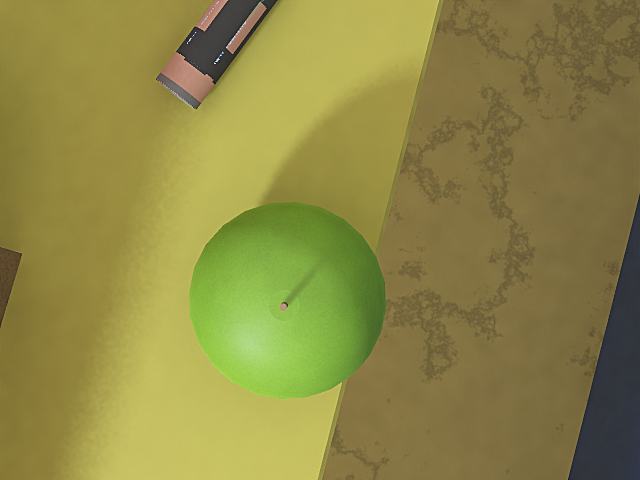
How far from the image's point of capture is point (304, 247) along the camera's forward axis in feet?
1.062

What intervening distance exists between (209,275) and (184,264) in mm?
62

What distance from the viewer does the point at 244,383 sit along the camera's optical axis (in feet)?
1.106

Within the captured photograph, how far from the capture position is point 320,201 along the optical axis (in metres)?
0.389

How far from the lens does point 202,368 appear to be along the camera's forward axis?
1.276 ft

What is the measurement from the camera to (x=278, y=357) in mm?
322

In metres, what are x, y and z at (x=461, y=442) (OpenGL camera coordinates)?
(0.176, -0.252, -1.127)

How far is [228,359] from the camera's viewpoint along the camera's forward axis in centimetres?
33.0

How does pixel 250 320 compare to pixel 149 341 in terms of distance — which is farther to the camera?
pixel 149 341

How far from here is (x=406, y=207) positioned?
1129 mm

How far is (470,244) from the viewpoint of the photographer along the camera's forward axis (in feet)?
3.702

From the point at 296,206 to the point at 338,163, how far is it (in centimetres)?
5.5

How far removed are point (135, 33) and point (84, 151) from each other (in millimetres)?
55

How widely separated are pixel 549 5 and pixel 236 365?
0.926 meters

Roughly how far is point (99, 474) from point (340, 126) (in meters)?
0.182

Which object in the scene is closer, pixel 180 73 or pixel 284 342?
pixel 284 342

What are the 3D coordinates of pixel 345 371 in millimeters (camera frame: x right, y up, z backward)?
(9, -49, -336)

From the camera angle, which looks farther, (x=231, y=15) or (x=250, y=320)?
(x=231, y=15)

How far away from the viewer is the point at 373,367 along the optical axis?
1127mm

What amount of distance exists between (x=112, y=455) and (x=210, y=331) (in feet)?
0.318

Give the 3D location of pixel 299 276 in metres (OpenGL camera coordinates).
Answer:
(-0.007, -0.013, -0.320)
